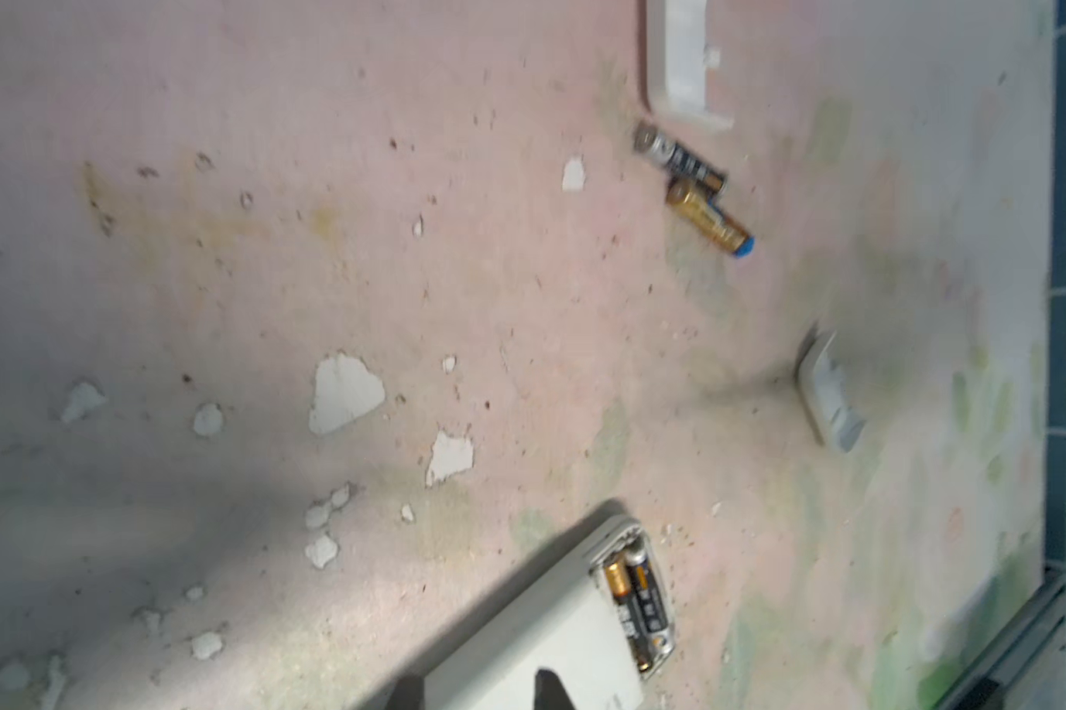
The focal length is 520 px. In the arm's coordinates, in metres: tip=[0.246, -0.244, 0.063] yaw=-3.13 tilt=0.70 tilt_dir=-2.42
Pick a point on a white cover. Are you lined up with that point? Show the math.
White cover: at (683, 34)
Going straight down, the gripper lands at: (360, 594)
Offset right in the picture ≈ 0.121 m
Offset up in the picture ≈ 0.170 m
Picture right, in the arm's axes = (cos(yaw), sin(yaw)) = (cos(-3.13), sin(-3.13)) = (-1.000, -0.012)
Picture up, in the arm's axes = (-sin(yaw), cos(yaw)) = (0.012, -1.000)
Move = offset right × picture right + offset up × picture up = 0.121 × (-1.000, -0.012) + 0.170 × (0.012, -1.000) = (-0.119, -0.171) m
Goal = tip + move = (0.246, -0.244) + (-0.119, -0.171) = (0.127, -0.415) m
Length of the move = √((-0.119)² + (-0.171)²) = 0.208 m
Lined up (within 0.02 m)? 0.208 ≥ 0.02, so no
